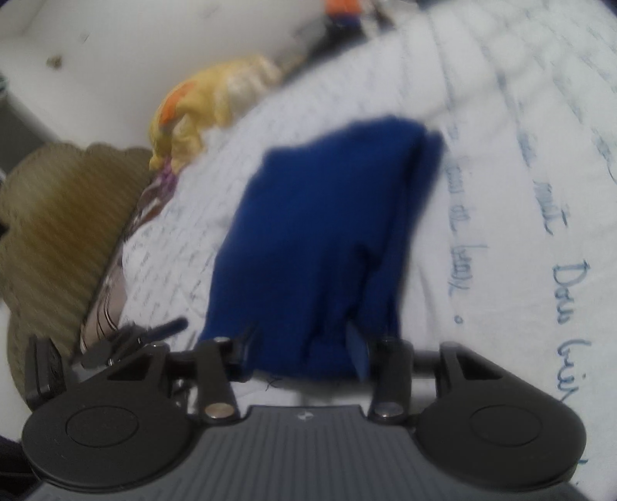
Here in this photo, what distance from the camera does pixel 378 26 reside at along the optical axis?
57.8 cm

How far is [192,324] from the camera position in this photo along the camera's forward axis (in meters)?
0.325

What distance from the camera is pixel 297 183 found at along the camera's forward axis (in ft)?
0.924

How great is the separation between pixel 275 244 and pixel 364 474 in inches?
8.16

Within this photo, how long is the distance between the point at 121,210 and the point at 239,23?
1579mm

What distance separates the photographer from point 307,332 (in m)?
0.158

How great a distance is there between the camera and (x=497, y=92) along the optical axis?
20.0 centimetres

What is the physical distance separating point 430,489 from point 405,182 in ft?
0.637

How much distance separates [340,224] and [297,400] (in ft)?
0.408

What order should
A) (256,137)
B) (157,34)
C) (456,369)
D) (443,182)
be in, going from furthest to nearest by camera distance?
(157,34) > (256,137) > (443,182) > (456,369)

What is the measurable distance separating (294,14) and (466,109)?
2.155 metres

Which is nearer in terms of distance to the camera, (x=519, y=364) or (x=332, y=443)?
(x=332, y=443)

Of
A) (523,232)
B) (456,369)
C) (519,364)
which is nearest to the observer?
(456,369)

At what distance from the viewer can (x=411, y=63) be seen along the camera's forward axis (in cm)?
34.5

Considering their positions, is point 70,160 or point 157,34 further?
point 157,34

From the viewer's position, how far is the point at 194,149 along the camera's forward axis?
0.906 meters

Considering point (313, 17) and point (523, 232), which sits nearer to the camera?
point (523, 232)

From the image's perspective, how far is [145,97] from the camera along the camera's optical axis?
1.788 metres

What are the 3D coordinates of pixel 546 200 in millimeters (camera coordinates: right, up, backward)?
(152, 38, -132)

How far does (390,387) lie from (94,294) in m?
1.443

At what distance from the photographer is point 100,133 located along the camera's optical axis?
1.684 metres

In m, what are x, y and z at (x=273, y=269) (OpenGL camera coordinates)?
(-0.024, -0.007, -0.214)

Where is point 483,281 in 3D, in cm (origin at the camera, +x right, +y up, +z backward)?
(10.1, -1.3, -14.2)
